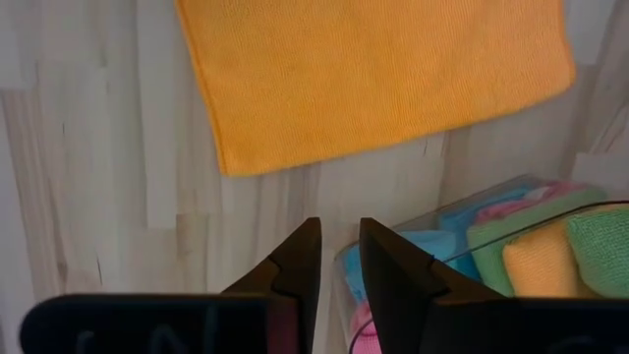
**Question:** In the left-right direction, how far is the green towel @ (600, 227) from the fingers?
**Answer:** right: 16.6 centimetres

**Question:** How far into the scene is the orange towel @ (337, 78), counting from the camera?
**Answer:** 24.9 centimetres

**Question:** if the hand moves 3 centimetres straight ahead, does it still fall short of the green towel @ (600, 227)
**Answer:** yes

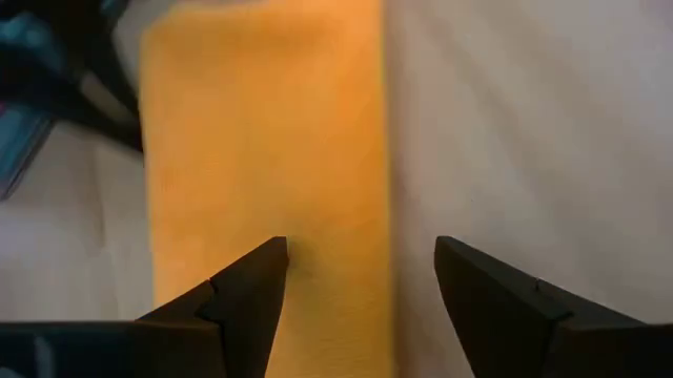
**Question:** In the left-right direction, how far is the fabric @ (263, 72) from the fingers?
**Answer:** left: 3.9 centimetres

**Question:** How far into the scene is the fabric @ (263, 72), counting from the camera?
**Answer:** 13.7 centimetres

